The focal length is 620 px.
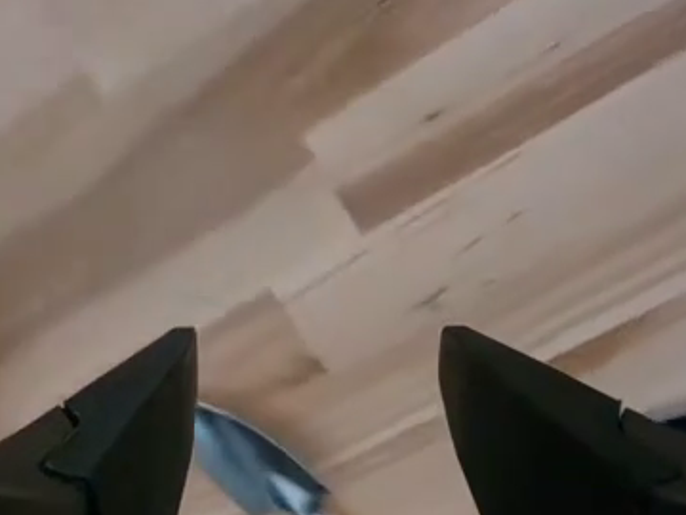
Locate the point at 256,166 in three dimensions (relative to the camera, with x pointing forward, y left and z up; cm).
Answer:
(21.2, 3.1, 3.1)

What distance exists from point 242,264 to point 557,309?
0.124 meters

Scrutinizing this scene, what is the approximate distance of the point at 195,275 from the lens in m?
0.226

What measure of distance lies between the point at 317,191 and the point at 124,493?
16.3 cm

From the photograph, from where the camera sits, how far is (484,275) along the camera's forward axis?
0.243 metres

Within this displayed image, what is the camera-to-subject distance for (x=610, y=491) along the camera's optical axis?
2.53 inches

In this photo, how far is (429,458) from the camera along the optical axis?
0.278m

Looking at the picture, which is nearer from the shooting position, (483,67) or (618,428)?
(618,428)

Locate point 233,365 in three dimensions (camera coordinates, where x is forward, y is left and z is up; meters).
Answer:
(0.244, 0.044, -0.043)

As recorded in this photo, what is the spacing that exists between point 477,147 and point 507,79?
24 millimetres

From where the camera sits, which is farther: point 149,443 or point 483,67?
point 483,67

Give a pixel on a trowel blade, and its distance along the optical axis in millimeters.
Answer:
(252, 466), 261 millimeters

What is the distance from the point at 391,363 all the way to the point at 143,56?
149 mm

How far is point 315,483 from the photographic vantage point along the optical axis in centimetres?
27.1

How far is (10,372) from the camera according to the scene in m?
0.232

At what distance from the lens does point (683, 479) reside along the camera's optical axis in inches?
2.42

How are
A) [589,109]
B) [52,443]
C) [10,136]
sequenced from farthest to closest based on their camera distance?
[589,109] > [10,136] > [52,443]

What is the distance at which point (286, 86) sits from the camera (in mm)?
203
